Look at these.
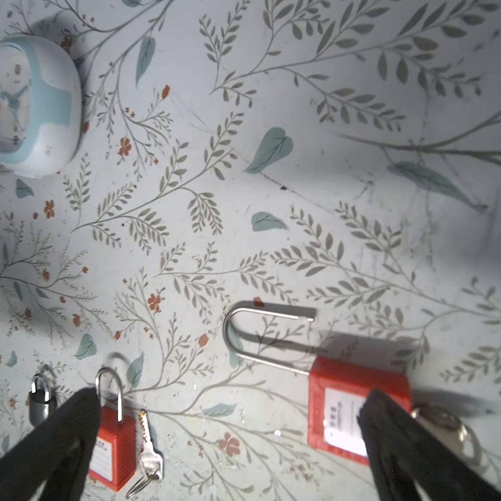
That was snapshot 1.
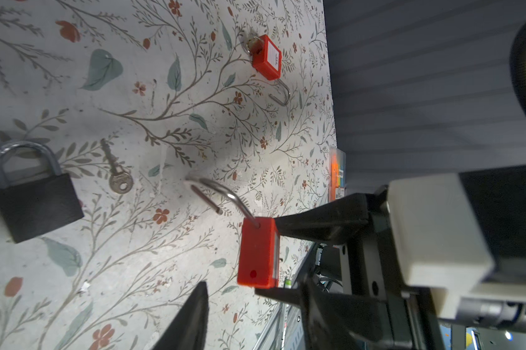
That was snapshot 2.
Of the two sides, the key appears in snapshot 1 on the right.
